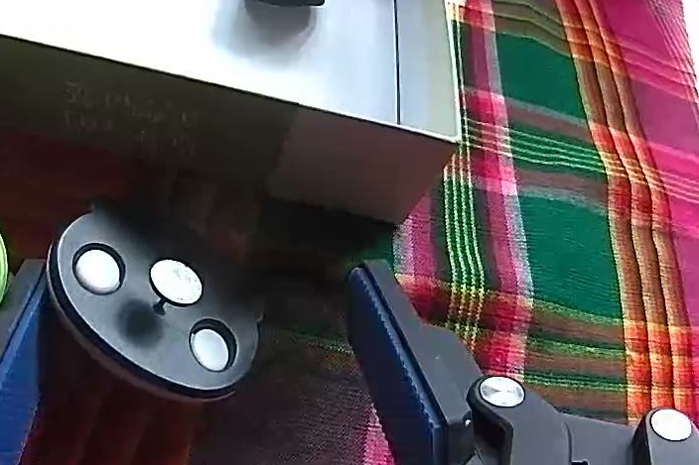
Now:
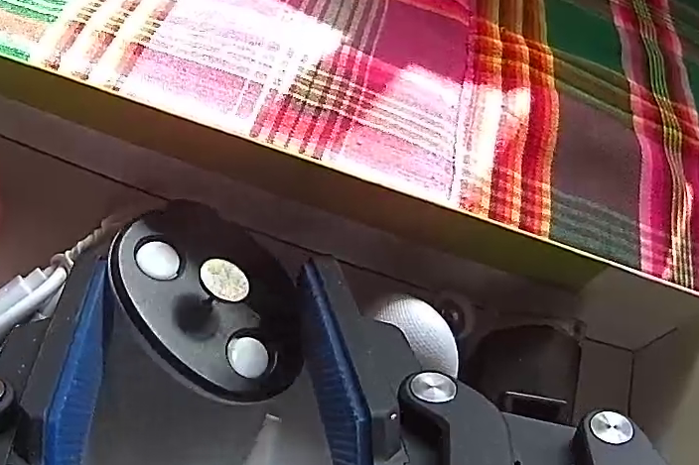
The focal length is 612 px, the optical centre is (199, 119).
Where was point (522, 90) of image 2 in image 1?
out of view
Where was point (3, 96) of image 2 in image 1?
out of view
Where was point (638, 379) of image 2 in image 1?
out of view
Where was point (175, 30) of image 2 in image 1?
out of view
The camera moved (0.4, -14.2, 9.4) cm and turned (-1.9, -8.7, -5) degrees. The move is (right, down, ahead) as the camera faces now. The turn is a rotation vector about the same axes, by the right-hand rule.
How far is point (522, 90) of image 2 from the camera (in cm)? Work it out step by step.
Same point in image 1: out of view, so can't triangulate
Estimated depth ≈ 18.0 cm
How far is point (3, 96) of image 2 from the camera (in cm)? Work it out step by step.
Same point in image 1: out of view, so can't triangulate
Estimated depth ≈ 14.2 cm
